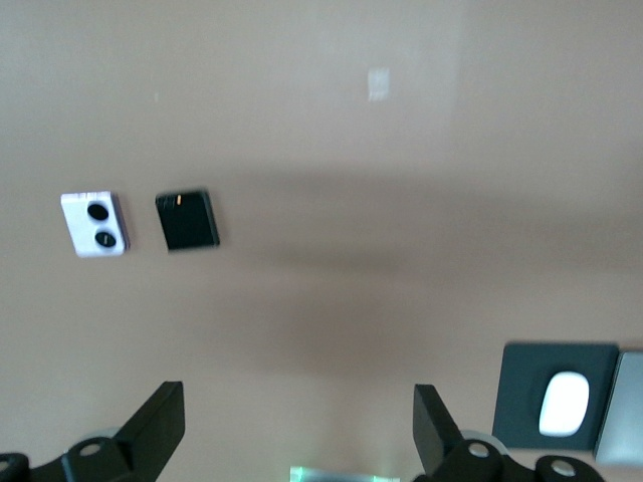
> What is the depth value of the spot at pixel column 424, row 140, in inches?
About 18.9in
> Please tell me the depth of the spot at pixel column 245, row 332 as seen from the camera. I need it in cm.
About 59.5cm
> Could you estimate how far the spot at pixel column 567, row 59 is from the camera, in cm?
About 44.0cm
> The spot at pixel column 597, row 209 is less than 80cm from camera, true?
Yep
